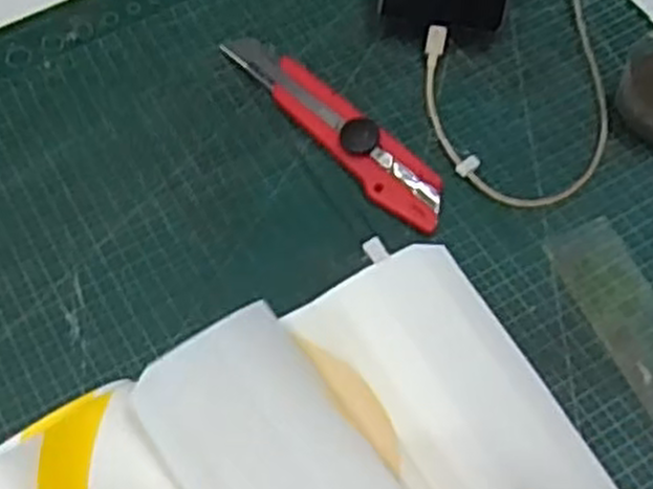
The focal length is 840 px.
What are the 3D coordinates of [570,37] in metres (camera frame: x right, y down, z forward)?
(0.154, -0.131, 0.536)

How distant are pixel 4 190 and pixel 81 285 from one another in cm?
8.0

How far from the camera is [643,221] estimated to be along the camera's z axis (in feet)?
1.556

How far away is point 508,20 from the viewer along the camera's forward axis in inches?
21.37

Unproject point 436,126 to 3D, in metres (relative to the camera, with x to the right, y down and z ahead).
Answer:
(0.065, -0.070, 0.498)

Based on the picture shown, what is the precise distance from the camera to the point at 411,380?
40.6 centimetres

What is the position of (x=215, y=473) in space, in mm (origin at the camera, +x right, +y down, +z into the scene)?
(-44, 91, 332)

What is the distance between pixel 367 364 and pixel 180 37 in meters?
0.245

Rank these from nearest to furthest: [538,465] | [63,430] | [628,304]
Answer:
[63,430] → [538,465] → [628,304]

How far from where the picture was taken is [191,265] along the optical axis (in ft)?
1.484

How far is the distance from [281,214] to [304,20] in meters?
0.140

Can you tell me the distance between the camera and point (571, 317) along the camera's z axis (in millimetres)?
444

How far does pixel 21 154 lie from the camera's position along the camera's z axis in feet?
1.581

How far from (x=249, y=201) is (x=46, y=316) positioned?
12.6cm

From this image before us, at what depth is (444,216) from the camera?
46.7cm

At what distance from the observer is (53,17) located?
20.85 inches

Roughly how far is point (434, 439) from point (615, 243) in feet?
0.522

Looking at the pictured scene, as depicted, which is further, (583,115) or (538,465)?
(583,115)

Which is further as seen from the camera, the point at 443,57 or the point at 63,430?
the point at 443,57

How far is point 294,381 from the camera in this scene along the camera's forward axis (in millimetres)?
358

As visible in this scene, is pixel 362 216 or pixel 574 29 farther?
pixel 574 29

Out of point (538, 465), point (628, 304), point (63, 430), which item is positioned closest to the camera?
point (63, 430)

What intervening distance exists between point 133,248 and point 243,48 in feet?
0.484
